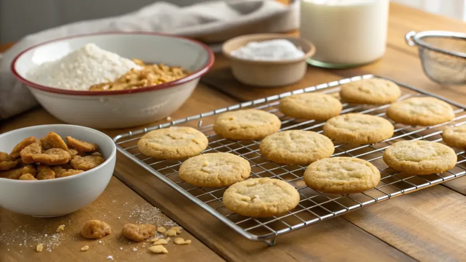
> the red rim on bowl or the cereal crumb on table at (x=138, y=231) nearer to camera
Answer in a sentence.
The cereal crumb on table is the nearer one.
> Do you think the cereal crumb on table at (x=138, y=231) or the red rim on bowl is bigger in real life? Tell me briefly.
Probably the red rim on bowl.
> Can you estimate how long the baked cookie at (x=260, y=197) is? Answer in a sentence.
It's 6.7cm long.
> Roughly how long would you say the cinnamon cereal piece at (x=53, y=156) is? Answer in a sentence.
It's 3.4cm long.
